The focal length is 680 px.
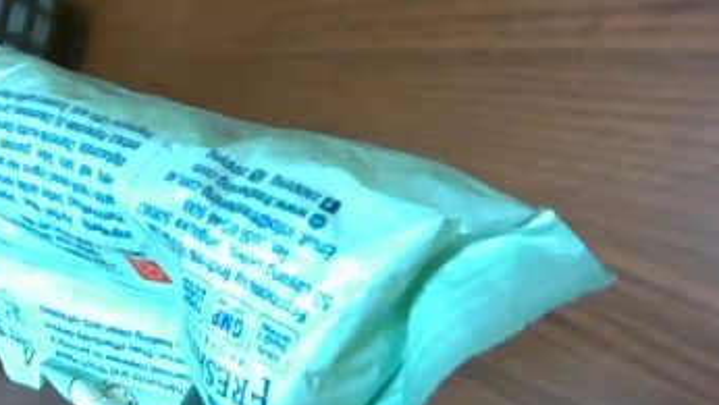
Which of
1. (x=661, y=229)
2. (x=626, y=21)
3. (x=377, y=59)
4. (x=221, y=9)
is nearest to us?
(x=661, y=229)

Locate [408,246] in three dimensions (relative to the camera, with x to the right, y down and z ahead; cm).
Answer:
(0.5, 0.4, 6.8)

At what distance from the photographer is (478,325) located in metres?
0.08

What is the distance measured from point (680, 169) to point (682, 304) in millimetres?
60

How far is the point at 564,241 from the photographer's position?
0.08m

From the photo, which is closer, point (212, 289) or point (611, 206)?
point (212, 289)

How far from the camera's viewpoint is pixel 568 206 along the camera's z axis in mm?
342

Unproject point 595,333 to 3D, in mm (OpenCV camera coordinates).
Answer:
(105, 59, 325)

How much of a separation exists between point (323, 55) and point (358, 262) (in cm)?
38.2

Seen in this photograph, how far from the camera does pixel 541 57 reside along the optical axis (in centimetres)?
36.2

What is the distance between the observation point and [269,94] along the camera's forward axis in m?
0.45

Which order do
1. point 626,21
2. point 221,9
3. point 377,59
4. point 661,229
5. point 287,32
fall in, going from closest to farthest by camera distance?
point 661,229
point 626,21
point 377,59
point 287,32
point 221,9

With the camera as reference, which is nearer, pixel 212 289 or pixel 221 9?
pixel 212 289

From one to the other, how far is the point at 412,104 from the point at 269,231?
33.1 cm

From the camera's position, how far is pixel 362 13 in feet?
1.39

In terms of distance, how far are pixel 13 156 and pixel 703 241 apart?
296 mm

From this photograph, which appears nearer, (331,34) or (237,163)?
(237,163)

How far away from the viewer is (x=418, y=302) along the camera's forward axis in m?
0.07

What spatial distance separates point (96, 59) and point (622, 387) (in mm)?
465

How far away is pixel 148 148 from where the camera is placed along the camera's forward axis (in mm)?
83

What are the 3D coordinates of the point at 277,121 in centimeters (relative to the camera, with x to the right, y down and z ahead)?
(-5.5, -5.4, 44.1)

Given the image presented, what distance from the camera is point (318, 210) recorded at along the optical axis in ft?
0.23

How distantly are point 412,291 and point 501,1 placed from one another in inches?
13.35
